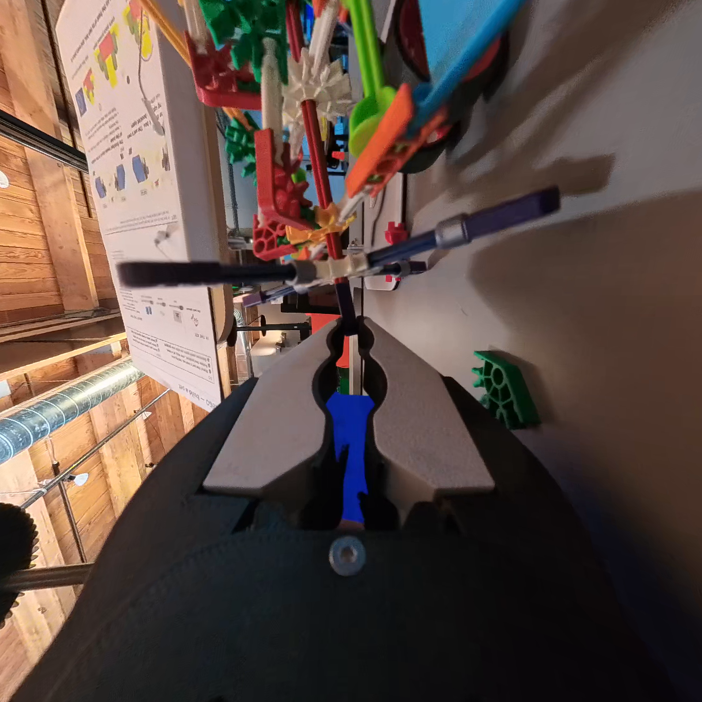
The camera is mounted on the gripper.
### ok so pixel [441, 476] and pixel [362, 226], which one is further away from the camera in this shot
Pixel [362, 226]

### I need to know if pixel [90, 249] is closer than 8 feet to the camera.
No

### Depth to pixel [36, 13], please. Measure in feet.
Approx. 8.6 feet

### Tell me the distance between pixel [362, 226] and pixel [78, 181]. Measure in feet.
Approx. 14.5 feet

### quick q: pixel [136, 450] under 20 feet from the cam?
Yes

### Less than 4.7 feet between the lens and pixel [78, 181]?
No

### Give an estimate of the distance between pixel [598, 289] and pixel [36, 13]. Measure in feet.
Approx. 15.9 feet

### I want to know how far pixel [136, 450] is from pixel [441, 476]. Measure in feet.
Approx. 14.4 feet

